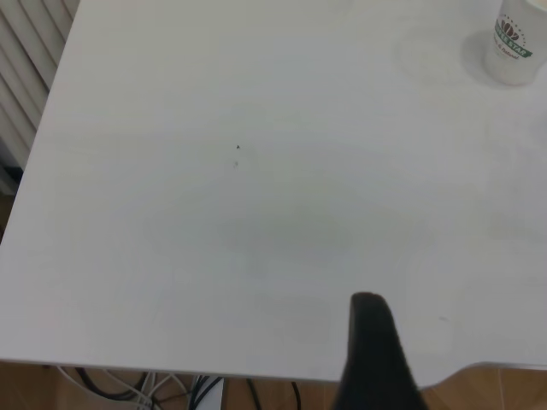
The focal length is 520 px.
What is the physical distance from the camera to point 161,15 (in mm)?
653

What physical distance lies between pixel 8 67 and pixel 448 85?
0.85 meters

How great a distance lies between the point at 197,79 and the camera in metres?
0.61

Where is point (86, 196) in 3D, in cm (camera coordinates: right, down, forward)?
(-19.9, -1.5, 54.3)

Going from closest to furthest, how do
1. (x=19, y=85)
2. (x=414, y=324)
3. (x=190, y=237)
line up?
(x=414, y=324) → (x=190, y=237) → (x=19, y=85)

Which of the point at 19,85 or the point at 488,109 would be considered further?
the point at 19,85

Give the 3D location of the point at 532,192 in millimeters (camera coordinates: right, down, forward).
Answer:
(258, -19, 539)

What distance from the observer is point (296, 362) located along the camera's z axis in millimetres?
469

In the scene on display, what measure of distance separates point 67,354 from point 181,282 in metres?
0.12

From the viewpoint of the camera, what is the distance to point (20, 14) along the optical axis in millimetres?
951

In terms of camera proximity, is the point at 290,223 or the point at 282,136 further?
the point at 282,136

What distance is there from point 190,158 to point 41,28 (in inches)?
24.98

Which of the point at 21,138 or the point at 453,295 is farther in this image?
the point at 21,138

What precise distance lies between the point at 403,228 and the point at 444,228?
0.130 feet

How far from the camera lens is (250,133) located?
0.58 metres

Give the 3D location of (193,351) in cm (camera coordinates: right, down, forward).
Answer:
(-7.7, 12.7, 47.4)

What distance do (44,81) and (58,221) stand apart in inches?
27.99

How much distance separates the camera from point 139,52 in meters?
0.63

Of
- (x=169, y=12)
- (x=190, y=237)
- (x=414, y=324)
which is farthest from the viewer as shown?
(x=169, y=12)

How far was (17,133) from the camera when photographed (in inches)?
47.01

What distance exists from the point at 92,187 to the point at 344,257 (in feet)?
0.88

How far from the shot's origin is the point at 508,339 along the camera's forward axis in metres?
0.47

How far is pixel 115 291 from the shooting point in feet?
1.64
